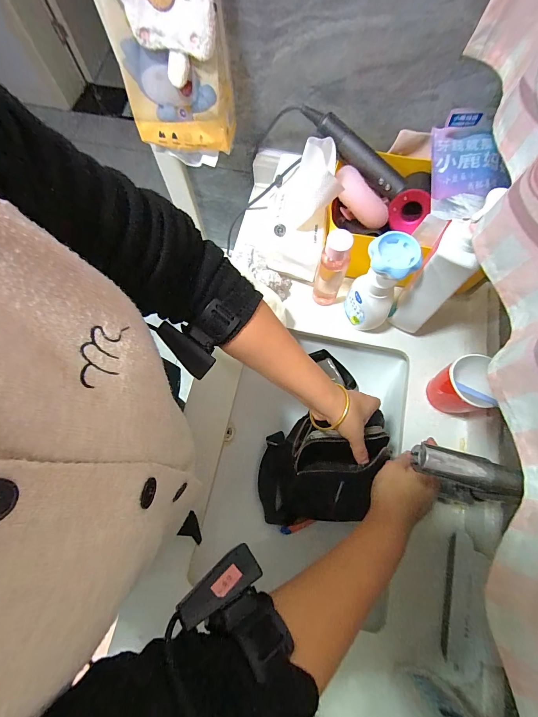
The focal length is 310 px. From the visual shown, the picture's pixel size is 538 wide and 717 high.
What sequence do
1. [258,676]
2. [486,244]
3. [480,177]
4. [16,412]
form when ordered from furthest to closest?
[480,177] → [486,244] → [258,676] → [16,412]

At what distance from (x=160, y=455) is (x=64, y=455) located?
8.1cm

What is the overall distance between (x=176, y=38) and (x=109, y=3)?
98 mm

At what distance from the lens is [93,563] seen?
0.574 ft

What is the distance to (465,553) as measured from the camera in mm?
435

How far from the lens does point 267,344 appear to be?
1.127ft

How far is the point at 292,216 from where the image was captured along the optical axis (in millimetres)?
536

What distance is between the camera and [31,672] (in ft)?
0.460

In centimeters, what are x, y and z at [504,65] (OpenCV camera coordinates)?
(28.6, -35.5, 38.1)

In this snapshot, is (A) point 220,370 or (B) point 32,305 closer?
(B) point 32,305

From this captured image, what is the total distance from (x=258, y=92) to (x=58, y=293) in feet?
1.946

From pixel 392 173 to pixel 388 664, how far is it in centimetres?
74.8

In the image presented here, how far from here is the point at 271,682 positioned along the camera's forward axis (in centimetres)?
20.4

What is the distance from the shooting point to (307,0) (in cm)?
44.4

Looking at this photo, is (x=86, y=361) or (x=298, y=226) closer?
(x=86, y=361)

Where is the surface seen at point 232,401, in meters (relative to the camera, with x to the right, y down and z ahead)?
(-0.062, 0.074, 0.541)

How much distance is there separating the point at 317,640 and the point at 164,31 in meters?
0.742

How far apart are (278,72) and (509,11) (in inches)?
12.76

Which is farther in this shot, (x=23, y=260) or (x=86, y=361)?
(x=86, y=361)

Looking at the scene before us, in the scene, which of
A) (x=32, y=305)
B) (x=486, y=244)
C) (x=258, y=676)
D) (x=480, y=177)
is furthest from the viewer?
(x=480, y=177)

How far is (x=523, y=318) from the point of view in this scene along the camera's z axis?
0.270 metres

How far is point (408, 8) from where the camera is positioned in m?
0.427

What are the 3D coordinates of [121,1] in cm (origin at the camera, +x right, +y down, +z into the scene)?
(-20.2, -49.2, 44.5)
